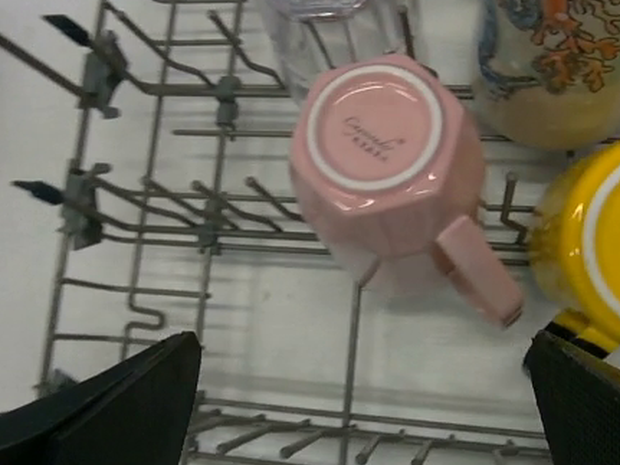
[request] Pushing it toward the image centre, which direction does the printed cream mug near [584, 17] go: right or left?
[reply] left
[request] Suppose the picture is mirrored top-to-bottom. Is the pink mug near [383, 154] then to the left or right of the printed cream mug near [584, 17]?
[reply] left
